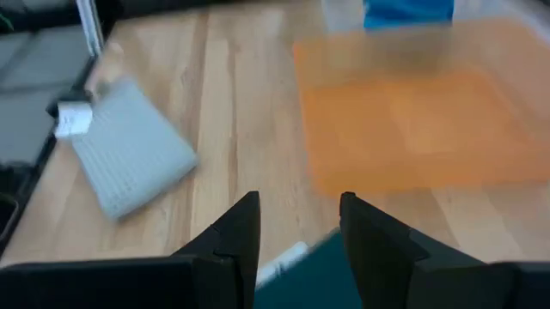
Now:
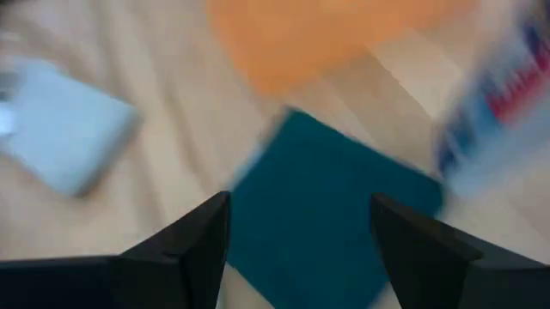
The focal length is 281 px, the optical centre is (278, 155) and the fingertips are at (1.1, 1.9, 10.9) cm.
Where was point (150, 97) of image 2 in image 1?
[214, 151]
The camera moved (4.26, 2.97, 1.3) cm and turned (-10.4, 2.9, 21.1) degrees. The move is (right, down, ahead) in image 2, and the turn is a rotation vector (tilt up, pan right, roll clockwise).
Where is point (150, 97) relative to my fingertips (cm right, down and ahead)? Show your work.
Same point in image 1: (214, 151)
Lens distortion: small
Corrected for the turn = (214, 151) rotated by (10.4, -2.9, -21.1) degrees = (192, 127)
Parallax in x = 192 - 150 = 42 px
Pixels from centre = 192 - 278 = -86 px
Depth = (focal length × move right - pixels from centre × move ahead) / parallax = (281 × 4.26 - (-86) × 1.3) / 42 = (1197.06 - (-111.8)) / 42 = 1308.86 / 42 = 31.2 cm
Right of the camera = (x - centre x) × depth / focal length = (150 - 278) × 31.2 / 281 = -14.2 cm
Down from the camera = (y - centre y) × depth / focal length = (97 - 155) × 31.2 / 281 = -6.4 cm
Offset = (right, down, depth) - fingertips = (-14.2, -6.4, 31.2) - (1.1, 1.9, 10.9) = (-15.3, -8.3, 20.3) cm
Between the fingers? no
